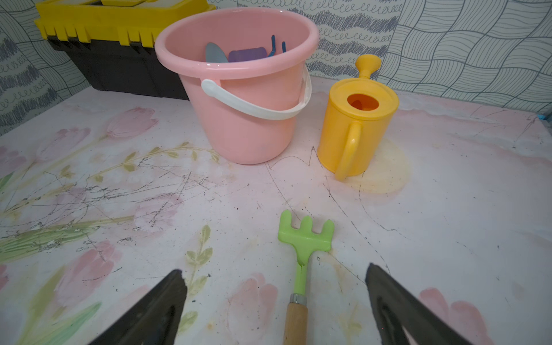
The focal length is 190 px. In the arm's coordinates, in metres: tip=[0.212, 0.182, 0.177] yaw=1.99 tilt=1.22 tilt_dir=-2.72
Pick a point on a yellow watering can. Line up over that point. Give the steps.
Yellow watering can: pixel (363, 103)
Going straight down, the gripper lands at: (277, 325)
Error right in the image ≈ 0.129 m
Error up in the image ≈ 0.231 m
Image right, in the arm's axes = (cos(yaw), sin(yaw)) = (cos(1.99), sin(1.99)) = (-0.407, 0.913)
Image up, in the arm's axes = (-sin(yaw), cos(yaw)) = (-0.913, -0.407)
Move = error right * image right + error up * image up = 0.129 * (-0.407, 0.913) + 0.231 * (-0.913, -0.407) = (-0.263, 0.024) m
Target = tip + move = (0.212, 0.182) + (-0.263, 0.024) = (-0.051, 0.206) m
Distance to move = sqrt((-0.263)^2 + 0.024^2) = 0.264 m
Lined up to begin with (within 0.02 m)? 0.264 >= 0.02, so no
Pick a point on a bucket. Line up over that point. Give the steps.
Bucket: pixel (248, 97)
Going straight down, the gripper lands at: (277, 325)
Error right in the image ≈ -0.032 m
Error up in the image ≈ 0.187 m
Image right, in the arm's axes = (cos(yaw), sin(yaw)) = (cos(1.99), sin(1.99)) = (-0.407, 0.913)
Image up, in the arm's axes = (-sin(yaw), cos(yaw)) = (-0.913, -0.407)
Move = error right * image right + error up * image up = -0.032 * (-0.407, 0.913) + 0.187 * (-0.913, -0.407) = (-0.158, -0.105) m
Target = tip + move = (0.212, 0.182) + (-0.158, -0.105) = (0.054, 0.077) m
Distance to move = sqrt((-0.158)^2 + (-0.105)^2) = 0.190 m
Lined up to begin with (within 0.02 m)? 0.190 >= 0.02, so no
